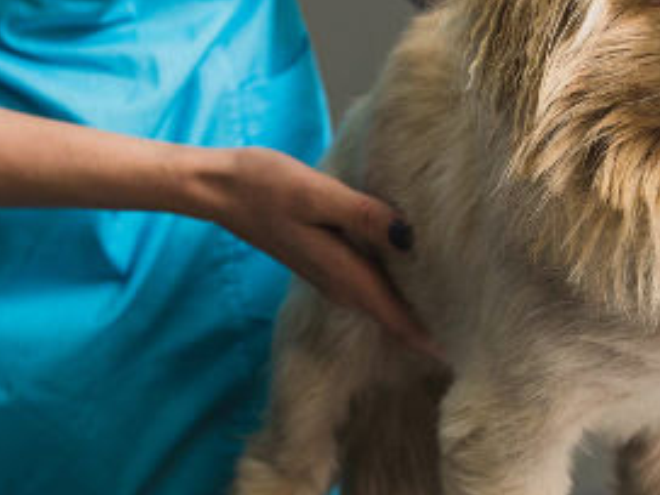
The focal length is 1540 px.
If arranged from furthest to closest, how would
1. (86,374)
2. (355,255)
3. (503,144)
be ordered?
1. (86,374)
2. (355,255)
3. (503,144)

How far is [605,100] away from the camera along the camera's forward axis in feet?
2.94

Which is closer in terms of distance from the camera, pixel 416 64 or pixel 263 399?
pixel 416 64

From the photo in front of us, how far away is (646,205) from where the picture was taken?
2.91 ft

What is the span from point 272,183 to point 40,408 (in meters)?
0.38

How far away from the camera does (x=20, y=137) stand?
3.73 ft

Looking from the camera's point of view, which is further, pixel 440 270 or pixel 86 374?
pixel 86 374

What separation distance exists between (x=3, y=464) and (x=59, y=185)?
343mm

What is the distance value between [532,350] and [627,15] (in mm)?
218

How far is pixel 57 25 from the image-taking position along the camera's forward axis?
1.29 meters

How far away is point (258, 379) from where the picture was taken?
1.40 m

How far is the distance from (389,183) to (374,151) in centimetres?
4

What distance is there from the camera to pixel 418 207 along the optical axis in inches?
43.5

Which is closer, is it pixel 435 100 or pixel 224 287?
pixel 435 100

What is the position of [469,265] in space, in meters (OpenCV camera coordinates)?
(0.09, 0.01, 1.03)

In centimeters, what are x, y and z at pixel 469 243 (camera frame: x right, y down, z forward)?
(9, 0, 103)

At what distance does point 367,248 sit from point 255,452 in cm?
23

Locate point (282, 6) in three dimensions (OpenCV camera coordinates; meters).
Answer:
(-0.04, -0.23, 1.43)

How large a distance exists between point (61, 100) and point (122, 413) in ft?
0.93

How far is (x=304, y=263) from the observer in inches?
44.1

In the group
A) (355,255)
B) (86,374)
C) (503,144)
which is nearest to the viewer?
(503,144)

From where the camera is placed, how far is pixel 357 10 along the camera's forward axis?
327cm

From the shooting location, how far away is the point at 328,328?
3.97ft
